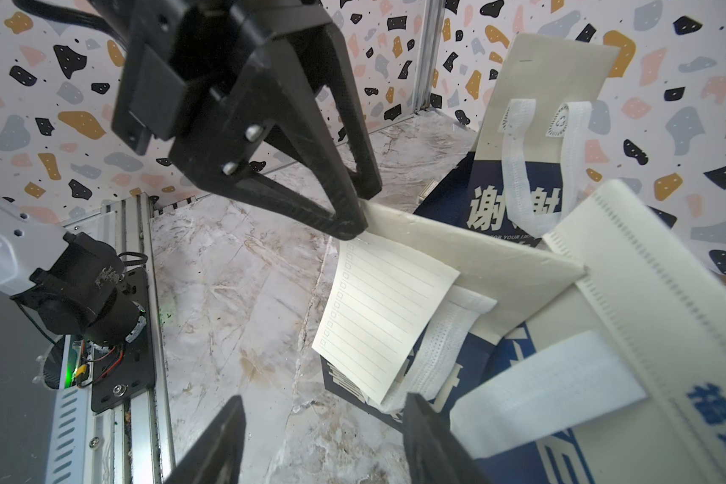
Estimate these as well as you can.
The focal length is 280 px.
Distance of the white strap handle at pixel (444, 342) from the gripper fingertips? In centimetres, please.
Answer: Estimated at 13.3 centimeters.
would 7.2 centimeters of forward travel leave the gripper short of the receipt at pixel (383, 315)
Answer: Yes
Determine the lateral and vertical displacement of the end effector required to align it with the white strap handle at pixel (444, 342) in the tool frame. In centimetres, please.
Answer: You'd move 8.2 centimeters to the right and 5.7 centimeters down.
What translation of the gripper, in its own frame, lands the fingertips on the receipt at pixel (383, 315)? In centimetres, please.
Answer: The hand-frame displacement from the fingertips to the receipt at pixel (383, 315) is 3.9 centimeters to the right, 4.4 centimeters down and 9.9 centimeters forward.
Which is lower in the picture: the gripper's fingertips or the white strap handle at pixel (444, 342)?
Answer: The gripper's fingertips are lower in the picture.
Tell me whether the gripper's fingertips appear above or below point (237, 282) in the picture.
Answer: The gripper's fingertips appear below point (237, 282) in the picture.
